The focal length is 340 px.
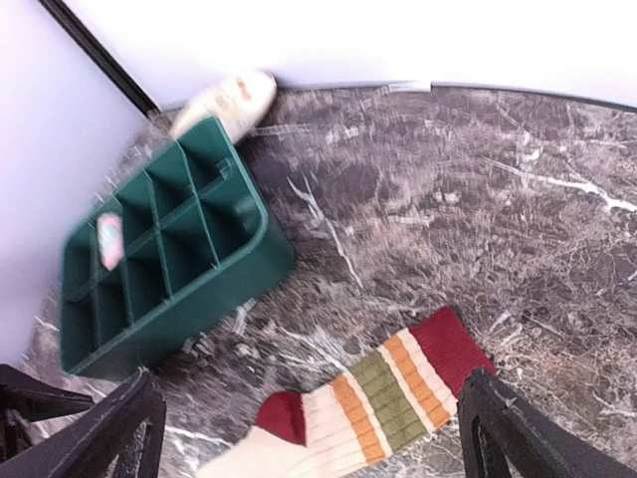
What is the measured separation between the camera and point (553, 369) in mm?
209

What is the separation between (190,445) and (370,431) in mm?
187

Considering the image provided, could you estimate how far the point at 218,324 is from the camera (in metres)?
0.350

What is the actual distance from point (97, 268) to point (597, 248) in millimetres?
566

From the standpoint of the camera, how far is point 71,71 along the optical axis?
54.5cm

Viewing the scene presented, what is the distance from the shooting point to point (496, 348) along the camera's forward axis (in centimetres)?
23.9

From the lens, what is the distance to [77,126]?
0.592m

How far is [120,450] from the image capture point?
0.066 meters

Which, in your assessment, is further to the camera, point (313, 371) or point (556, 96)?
point (556, 96)

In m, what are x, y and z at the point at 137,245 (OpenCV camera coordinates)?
(-0.200, 0.008, 0.364)

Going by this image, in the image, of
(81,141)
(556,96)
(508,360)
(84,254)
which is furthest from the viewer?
(81,141)

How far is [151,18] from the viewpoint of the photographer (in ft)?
1.571

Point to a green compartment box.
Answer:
[159, 259]

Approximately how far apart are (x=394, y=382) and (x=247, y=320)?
0.530ft

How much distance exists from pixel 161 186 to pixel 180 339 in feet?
0.694

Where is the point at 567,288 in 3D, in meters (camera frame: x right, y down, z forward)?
(0.222, 0.043, 0.234)

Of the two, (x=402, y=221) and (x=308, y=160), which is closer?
(x=402, y=221)

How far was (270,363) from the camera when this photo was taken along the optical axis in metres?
0.307
